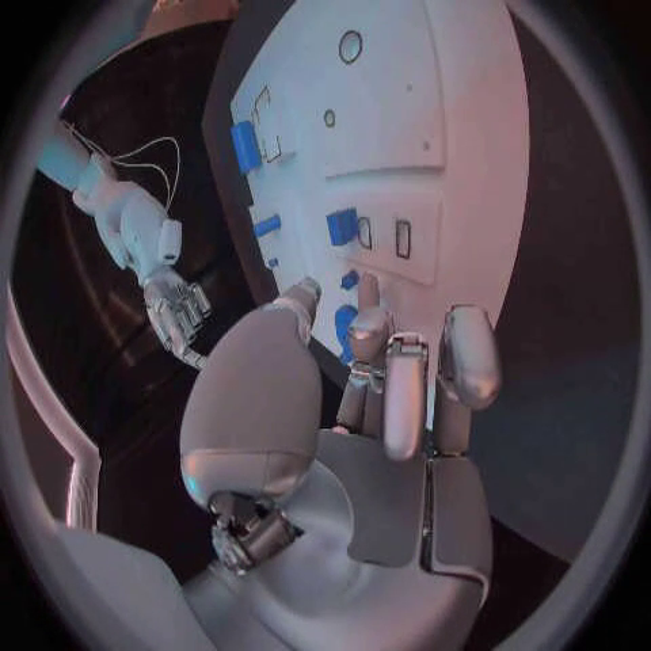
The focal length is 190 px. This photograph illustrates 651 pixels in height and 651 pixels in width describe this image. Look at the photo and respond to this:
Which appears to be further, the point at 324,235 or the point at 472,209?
the point at 324,235

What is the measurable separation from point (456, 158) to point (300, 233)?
188 mm

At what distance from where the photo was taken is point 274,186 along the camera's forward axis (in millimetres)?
219

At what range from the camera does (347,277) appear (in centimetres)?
18.7

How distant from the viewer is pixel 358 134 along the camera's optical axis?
10.6cm

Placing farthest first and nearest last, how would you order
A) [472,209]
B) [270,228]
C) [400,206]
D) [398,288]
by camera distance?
[270,228], [398,288], [400,206], [472,209]

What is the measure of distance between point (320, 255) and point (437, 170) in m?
0.152

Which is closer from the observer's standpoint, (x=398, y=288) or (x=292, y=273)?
(x=398, y=288)

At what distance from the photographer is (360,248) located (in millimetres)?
161

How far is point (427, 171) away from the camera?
0.302ft

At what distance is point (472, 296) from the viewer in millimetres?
105

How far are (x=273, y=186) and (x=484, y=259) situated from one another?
252mm

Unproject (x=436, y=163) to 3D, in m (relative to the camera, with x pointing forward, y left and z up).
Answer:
(0.082, -0.064, 0.077)

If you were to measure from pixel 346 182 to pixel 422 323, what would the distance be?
0.395 ft

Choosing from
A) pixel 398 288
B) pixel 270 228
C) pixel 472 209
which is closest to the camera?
pixel 472 209

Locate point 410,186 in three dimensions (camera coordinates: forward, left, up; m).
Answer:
(0.105, -0.056, 0.076)

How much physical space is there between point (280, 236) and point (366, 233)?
167 mm

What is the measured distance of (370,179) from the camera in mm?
124

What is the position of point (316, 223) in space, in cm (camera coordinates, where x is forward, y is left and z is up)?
(19.3, 1.3, 9.1)

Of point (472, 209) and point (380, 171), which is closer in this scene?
point (472, 209)

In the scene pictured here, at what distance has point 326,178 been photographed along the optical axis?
0.154 metres

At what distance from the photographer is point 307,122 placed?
0.132 m

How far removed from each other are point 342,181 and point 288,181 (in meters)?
0.088
